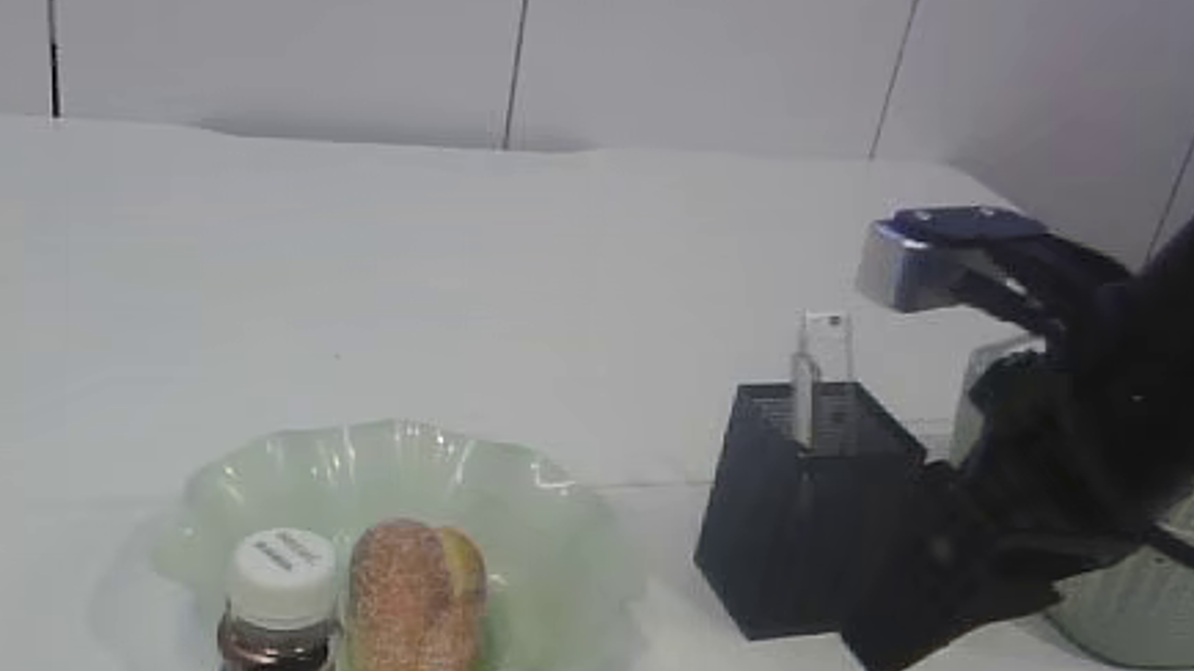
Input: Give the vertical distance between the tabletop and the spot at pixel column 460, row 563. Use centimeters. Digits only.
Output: 5.9
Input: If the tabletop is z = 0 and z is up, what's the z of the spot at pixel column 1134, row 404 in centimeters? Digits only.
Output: 22.5
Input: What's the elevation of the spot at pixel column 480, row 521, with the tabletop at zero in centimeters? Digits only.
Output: 2.3
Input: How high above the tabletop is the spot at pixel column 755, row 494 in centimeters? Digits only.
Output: 7.0
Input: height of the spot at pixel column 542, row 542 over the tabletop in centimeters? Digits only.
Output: 2.7
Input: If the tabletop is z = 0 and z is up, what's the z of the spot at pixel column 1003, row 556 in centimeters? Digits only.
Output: 16.0
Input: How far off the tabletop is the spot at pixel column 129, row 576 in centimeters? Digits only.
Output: 0.0
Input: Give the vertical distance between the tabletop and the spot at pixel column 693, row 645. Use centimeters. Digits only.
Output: 0.0
